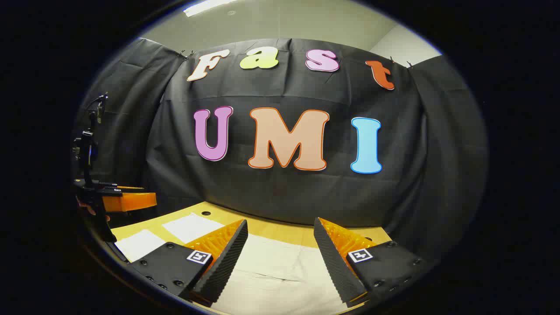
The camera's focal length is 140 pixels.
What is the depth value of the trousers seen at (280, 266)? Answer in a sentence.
In this image, the depth of the trousers seen at (280, 266) is roughly 0.339 m.
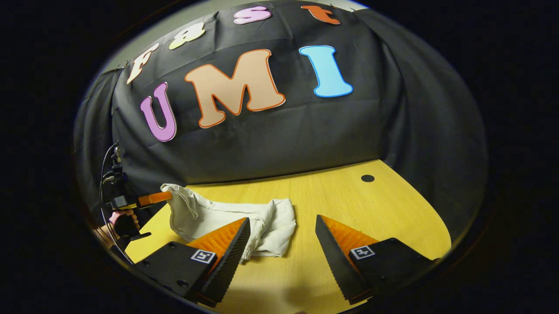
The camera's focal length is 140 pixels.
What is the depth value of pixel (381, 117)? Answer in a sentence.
In this image, the depth of pixel (381, 117) is roughly 0.465 m.
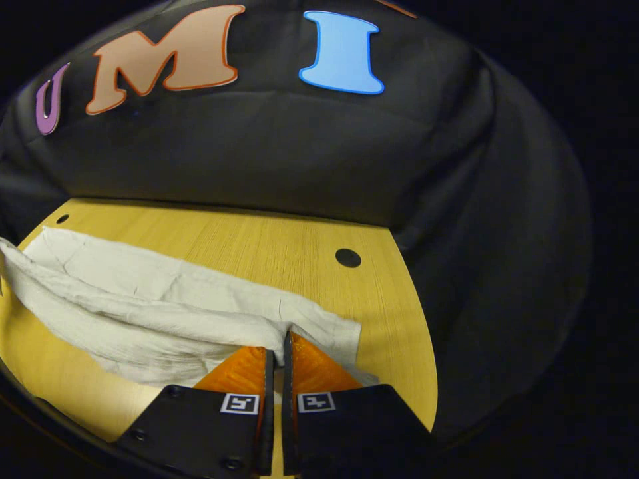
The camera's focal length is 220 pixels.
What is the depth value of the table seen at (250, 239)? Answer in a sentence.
In this image, the depth of the table seen at (250, 239) is roughly 0.421 m.
